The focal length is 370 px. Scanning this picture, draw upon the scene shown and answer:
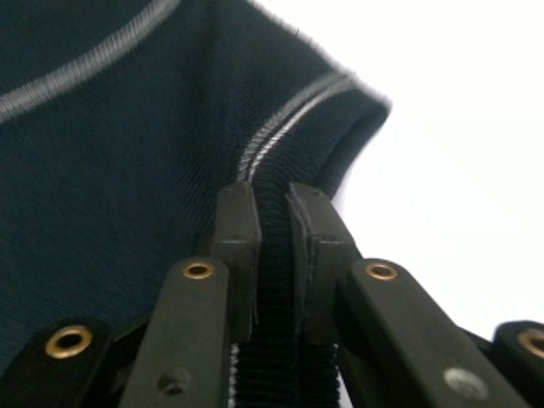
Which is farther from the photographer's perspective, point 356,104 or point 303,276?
point 356,104

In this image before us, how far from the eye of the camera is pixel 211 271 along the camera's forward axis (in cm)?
7.0

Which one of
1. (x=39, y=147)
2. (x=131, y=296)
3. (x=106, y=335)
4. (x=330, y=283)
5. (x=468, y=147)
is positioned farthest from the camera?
(x=468, y=147)

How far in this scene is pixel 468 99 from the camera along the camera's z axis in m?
0.176

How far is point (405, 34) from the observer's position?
196 mm

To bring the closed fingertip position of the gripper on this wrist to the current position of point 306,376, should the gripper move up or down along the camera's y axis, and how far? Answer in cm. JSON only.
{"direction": "down", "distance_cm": 3.5}

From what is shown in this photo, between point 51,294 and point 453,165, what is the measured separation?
6.20 inches

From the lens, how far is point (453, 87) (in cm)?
18.0

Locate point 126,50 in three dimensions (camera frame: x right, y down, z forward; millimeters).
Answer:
(-68, -72, 167)

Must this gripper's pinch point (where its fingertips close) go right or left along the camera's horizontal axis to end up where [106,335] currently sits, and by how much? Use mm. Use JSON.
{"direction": "left", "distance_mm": 25}

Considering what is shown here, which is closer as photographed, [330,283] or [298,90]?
[330,283]

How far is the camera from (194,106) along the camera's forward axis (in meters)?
0.152

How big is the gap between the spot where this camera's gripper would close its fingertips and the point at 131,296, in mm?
49

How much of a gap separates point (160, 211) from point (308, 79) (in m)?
0.080

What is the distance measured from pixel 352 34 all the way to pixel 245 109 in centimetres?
9.2

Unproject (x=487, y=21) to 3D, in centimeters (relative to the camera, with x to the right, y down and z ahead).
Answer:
(11.3, -9.7, 20.6)

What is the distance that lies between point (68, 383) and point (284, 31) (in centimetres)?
17.3

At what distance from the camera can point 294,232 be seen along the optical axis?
0.094 metres

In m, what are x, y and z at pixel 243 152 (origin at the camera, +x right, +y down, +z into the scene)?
(-0.009, -0.017, 0.121)

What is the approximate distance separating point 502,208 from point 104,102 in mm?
167

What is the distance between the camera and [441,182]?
15.3 centimetres

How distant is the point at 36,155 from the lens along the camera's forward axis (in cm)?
13.5

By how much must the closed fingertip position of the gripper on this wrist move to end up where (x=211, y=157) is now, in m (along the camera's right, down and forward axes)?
(-0.021, -0.024, 0.021)

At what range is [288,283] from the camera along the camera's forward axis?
3.68 inches

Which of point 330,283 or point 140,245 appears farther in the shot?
point 140,245

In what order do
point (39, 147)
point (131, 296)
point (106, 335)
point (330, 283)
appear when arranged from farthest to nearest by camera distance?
point (39, 147) > point (131, 296) > point (330, 283) > point (106, 335)

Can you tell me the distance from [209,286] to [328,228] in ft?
0.100
